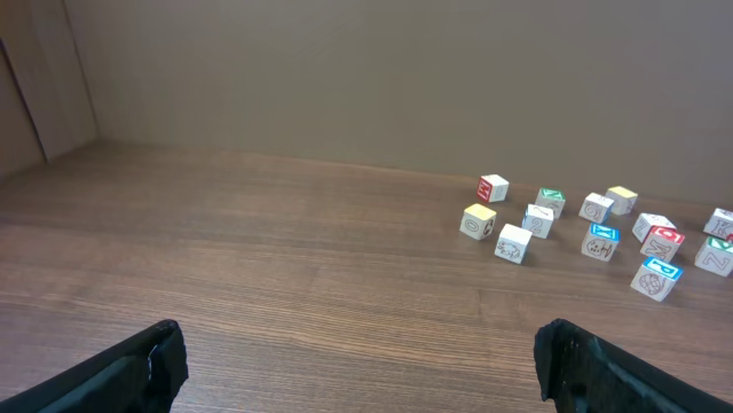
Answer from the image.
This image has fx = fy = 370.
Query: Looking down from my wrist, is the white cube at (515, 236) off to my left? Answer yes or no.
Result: no
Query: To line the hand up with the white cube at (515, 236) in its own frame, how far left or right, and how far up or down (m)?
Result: right by 0.165 m and down by 0.138 m
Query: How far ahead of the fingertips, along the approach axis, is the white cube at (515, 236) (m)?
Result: 0.285 m
